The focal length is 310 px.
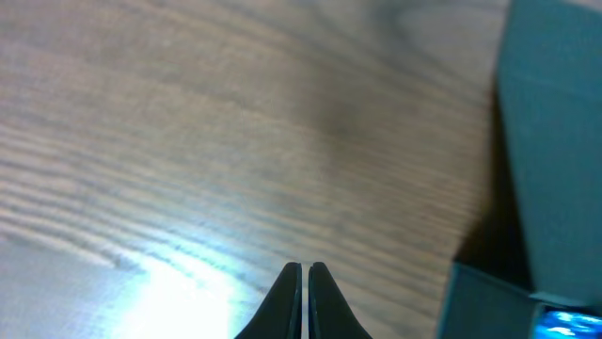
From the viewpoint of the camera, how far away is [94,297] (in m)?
0.22

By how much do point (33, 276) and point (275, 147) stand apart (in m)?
0.20

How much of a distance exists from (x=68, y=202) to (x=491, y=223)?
0.33 meters

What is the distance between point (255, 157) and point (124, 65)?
12.2cm

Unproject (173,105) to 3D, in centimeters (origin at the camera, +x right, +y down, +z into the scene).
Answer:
(-9.9, -4.9, 23.3)

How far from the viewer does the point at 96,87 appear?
22.8 cm

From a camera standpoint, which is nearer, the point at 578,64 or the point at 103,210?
the point at 103,210

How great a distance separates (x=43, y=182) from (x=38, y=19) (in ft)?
0.40

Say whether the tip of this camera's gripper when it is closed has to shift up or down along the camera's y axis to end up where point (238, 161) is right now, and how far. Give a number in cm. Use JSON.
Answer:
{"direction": "up", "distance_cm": 4.0}

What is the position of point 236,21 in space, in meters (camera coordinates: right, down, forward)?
(-0.052, -0.117, 0.239)

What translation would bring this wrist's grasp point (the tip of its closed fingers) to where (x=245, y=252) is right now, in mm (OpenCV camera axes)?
(-43, 30, 139)

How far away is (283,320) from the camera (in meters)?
0.06

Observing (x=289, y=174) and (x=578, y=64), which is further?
(x=578, y=64)

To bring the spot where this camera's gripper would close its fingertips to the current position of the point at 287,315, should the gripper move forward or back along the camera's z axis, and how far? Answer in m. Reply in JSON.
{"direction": "back", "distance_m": 0.032}

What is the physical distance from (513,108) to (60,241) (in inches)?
14.70

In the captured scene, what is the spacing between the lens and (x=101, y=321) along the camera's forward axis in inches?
8.81

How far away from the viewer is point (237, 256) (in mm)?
233

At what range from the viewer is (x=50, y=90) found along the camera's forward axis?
8.88 inches

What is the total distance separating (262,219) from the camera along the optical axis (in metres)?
0.24

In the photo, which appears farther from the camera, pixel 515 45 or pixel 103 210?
pixel 515 45

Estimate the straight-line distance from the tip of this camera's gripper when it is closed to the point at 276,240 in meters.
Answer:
0.14

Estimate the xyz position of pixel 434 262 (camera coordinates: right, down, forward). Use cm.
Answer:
(10.6, 7.5, 24.6)

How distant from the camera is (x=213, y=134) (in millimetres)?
235

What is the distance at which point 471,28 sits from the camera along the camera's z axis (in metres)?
0.26

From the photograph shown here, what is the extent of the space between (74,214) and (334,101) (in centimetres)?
21.4
